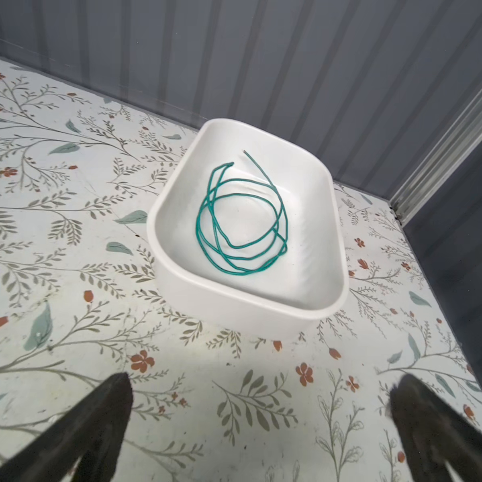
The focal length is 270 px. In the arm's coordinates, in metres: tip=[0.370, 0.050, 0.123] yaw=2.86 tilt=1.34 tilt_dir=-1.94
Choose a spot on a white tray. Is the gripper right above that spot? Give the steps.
White tray: at (326, 266)
Where the gripper would land: (193, 465)
Gap right in the image ≈ 0.090 m
Gap up in the image ≈ 0.138 m
Image right, in the arm's axes = (cos(yaw), sin(yaw)) = (cos(2.86), sin(2.86)) = (-0.961, 0.278)
Image up, in the arm's axes = (-sin(yaw), cos(yaw)) = (-0.278, -0.961)
Move = gap right × image right + gap up × image up = 0.090 × (-0.961, 0.278) + 0.138 × (-0.278, -0.961) = (-0.125, -0.108) m
Target = tip + move = (0.370, 0.050) + (-0.125, -0.108) = (0.245, -0.058) m
Distance to move = √((-0.125)² + (-0.108)²) = 0.165 m
Lined up (within 0.02 m)? 0.165 ≥ 0.02, so no
